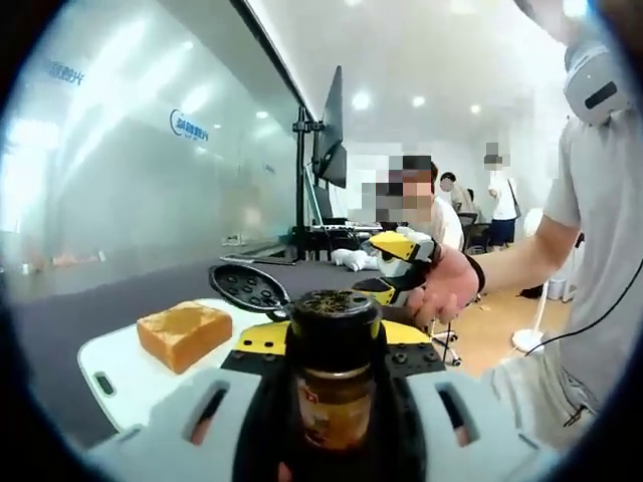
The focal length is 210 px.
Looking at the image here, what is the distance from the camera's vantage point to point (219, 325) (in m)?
0.204

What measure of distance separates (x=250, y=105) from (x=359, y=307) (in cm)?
142.8

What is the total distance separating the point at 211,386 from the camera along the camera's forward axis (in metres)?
0.048

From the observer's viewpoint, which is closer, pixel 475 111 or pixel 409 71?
pixel 409 71

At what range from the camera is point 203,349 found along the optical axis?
17.0 centimetres

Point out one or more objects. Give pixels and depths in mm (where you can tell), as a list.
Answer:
- blue logo (189, 127): 644 mm
- white shirt (502, 196)
- frosted glass wall (121, 171)

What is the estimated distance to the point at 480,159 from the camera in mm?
2401

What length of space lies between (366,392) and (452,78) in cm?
245.6

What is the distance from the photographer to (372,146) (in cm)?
290.7

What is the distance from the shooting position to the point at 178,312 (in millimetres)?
198

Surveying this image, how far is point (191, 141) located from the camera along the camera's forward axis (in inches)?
26.58

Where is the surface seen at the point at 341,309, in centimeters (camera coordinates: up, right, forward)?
(-2.8, 0.5, 7.5)

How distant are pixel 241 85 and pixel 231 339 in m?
1.315

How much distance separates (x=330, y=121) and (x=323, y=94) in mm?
1624

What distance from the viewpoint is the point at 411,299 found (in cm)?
23.8

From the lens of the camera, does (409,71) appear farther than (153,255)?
Yes

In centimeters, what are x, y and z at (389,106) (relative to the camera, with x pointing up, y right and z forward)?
(154.0, 74.9, 218.7)

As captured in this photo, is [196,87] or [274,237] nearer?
[196,87]
